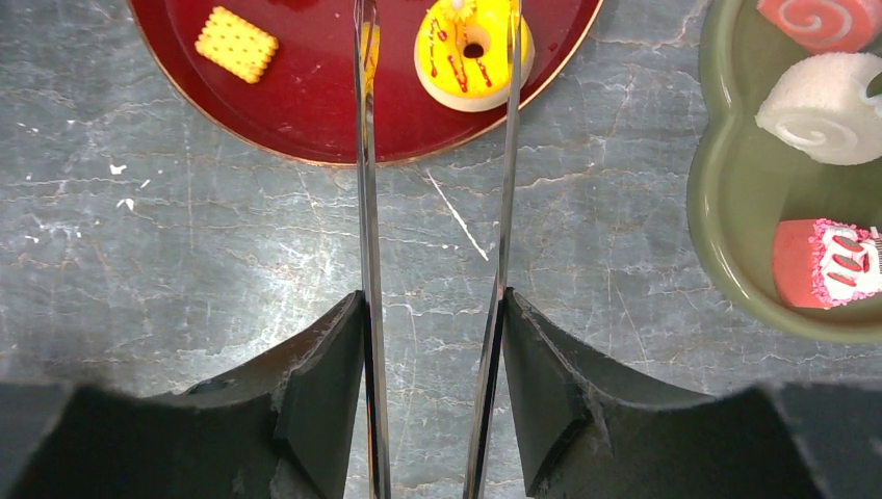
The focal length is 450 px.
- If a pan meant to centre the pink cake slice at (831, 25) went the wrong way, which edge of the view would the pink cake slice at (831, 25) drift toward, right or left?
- right
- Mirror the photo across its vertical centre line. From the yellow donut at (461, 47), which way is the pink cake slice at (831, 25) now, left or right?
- left
